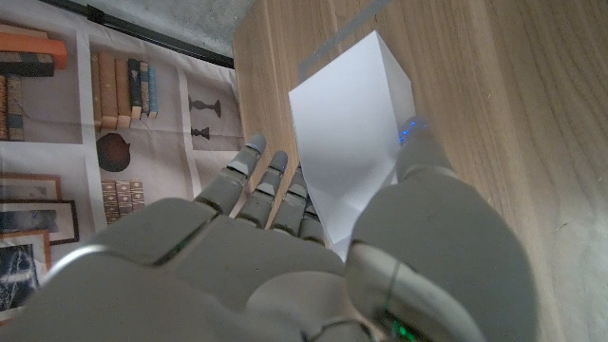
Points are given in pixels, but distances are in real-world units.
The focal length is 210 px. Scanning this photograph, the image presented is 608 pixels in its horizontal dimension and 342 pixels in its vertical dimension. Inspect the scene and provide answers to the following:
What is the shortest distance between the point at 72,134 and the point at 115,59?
0.538 ft

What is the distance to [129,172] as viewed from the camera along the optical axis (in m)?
0.424

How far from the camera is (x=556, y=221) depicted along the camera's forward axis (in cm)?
19.3

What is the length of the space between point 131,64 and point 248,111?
0.251 metres

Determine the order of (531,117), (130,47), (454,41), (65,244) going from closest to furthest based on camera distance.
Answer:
(531,117) < (454,41) < (65,244) < (130,47)

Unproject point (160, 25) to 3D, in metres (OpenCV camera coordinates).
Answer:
(-0.363, -0.349, 0.523)

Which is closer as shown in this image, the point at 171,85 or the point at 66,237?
the point at 66,237

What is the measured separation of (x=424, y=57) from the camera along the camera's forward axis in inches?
10.29

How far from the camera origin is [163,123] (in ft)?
1.569

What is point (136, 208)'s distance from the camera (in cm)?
41.6

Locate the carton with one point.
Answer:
(353, 150)

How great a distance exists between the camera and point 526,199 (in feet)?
0.672

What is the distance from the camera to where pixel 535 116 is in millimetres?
199

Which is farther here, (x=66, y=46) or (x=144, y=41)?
(x=144, y=41)

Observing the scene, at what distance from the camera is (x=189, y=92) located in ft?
1.719

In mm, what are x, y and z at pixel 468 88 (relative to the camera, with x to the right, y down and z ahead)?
(176, -91, 232)

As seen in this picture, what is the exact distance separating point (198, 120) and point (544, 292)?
0.637 metres

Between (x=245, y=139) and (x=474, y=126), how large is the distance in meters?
0.492
